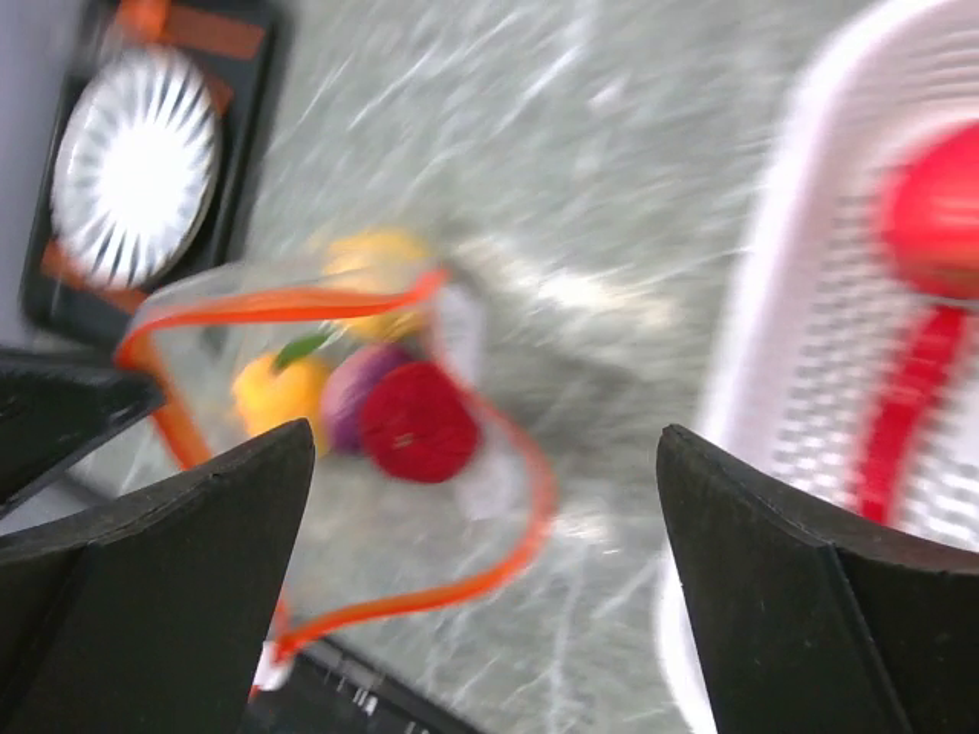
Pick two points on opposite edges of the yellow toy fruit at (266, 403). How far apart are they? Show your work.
True size ~ 5.6 cm
Opposite edges: (236, 403), (318, 404)
Size in pixels = sqrt((318 - 236)**2 + (404 - 403)**2) = 82 px
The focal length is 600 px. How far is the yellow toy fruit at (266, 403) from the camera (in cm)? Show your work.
Distance = focal length * true size / size in pixels = 600 * 5.6 / 82 = 41.0 cm
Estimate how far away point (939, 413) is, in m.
0.30
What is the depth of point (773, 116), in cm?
34.4
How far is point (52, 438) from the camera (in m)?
0.19
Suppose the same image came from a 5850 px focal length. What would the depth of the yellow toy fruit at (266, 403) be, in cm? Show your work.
Distance = focal length * true size / size in pixels = 5850 * 5.6 / 82 = 399.5 cm
